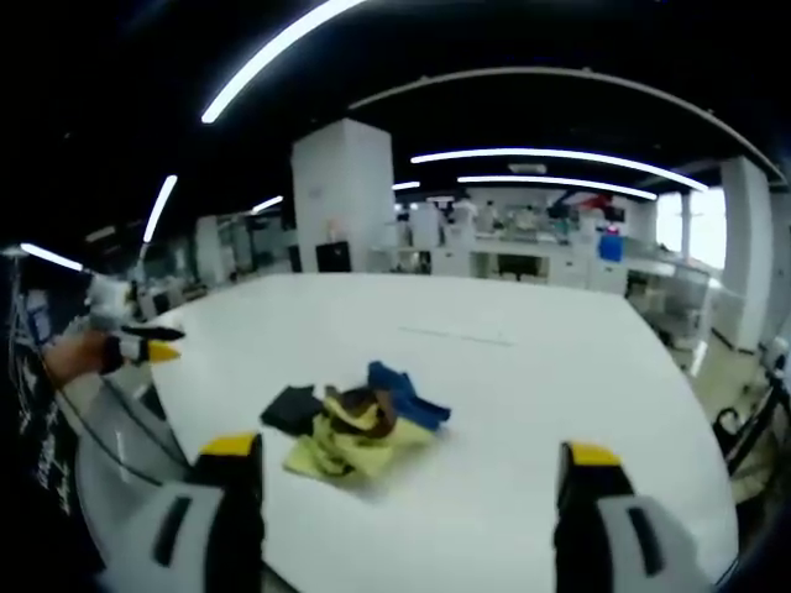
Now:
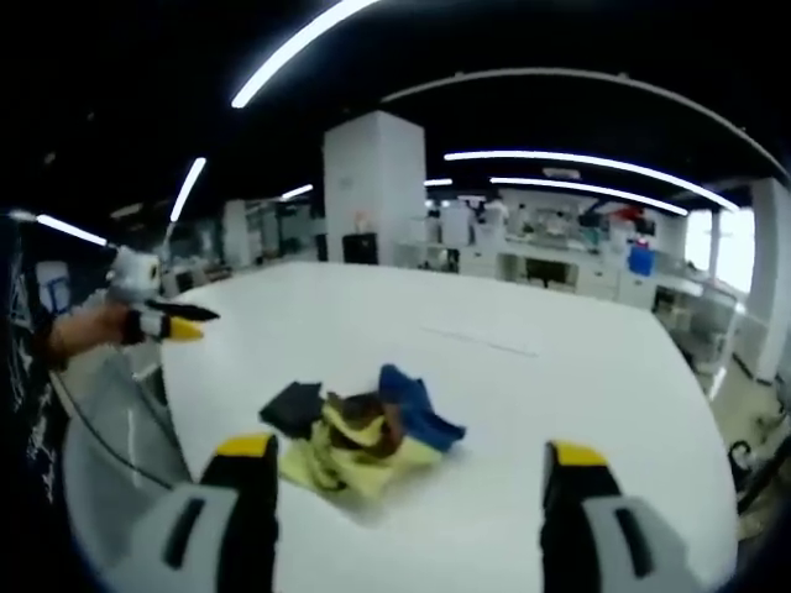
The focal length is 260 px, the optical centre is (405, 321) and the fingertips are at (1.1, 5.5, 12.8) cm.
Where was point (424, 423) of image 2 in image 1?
[413, 406]
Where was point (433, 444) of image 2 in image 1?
[423, 423]
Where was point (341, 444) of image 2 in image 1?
[344, 430]
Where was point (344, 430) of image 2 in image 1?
[345, 418]
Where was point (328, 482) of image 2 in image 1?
[334, 468]
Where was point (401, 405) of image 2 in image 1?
[391, 392]
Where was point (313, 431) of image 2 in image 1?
[314, 425]
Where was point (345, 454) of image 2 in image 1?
[348, 438]
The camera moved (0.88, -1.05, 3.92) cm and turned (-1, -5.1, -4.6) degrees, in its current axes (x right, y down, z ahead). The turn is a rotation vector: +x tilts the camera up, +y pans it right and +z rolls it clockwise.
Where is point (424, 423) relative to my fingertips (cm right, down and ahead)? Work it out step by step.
Same point in image 1: (413, 406)
Lens distortion: too large to triangulate
Estimated depth ≈ 26.7 cm
Right of the camera ≈ 2.0 cm
Down from the camera ≈ 11.1 cm
Offset = (right, down, depth) - fingertips = (2.0, 11.1, 26.7) - (1.1, 5.5, 12.8) = (0.9, 5.6, 13.9) cm
Between the fingers? no
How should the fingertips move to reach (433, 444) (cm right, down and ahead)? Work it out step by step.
Same point in image 1: (423, 423)
Lens distortion: too large to triangulate
Estimated depth ≈ 25.4 cm
Right of the camera ≈ 2.9 cm
Down from the camera ≈ 13.1 cm
Offset = (right, down, depth) - fingertips = (2.9, 13.1, 25.4) - (1.1, 5.5, 12.8) = (1.8, 7.6, 12.6) cm
Between the fingers? no
